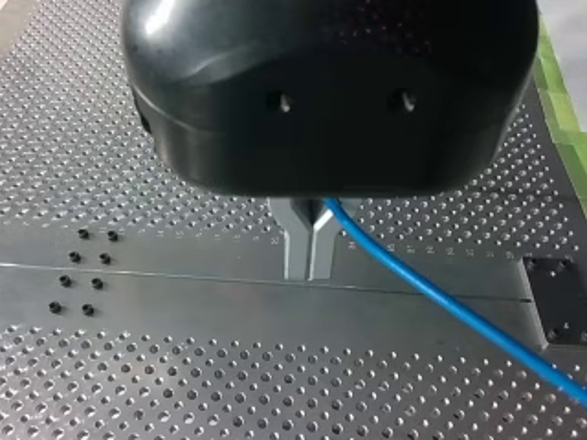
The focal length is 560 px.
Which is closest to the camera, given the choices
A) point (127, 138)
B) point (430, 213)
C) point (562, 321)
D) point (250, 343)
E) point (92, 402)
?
point (92, 402)

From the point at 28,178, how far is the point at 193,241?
212 mm

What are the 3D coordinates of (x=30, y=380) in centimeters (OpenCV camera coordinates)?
(-22.1, 13.5, 45.6)

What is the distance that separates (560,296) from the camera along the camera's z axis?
545 millimetres

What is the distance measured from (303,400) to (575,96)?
0.584 metres

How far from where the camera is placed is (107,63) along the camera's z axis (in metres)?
0.778

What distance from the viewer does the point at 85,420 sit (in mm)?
436

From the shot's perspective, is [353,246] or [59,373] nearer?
[59,373]

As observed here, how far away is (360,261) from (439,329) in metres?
0.100

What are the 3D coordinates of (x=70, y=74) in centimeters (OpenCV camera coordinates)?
(-30.4, -19.9, 75.6)

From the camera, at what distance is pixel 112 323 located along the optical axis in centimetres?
49.8

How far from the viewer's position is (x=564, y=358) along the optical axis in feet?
1.651

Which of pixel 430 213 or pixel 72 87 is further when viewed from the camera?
pixel 72 87

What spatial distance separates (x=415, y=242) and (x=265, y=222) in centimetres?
15.8

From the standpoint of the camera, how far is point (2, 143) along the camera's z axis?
655 mm

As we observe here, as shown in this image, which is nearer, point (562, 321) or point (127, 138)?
point (562, 321)

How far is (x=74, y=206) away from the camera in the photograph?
594 millimetres

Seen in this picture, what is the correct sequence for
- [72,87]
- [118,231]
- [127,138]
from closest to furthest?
[118,231] < [127,138] < [72,87]

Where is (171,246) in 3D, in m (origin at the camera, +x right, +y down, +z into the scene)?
(-0.124, 0.027, 0.563)

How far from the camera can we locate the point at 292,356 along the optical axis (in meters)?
0.488

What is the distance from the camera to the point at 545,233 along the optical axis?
1.978 feet

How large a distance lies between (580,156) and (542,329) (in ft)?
0.901

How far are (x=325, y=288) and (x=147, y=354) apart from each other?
0.580ft
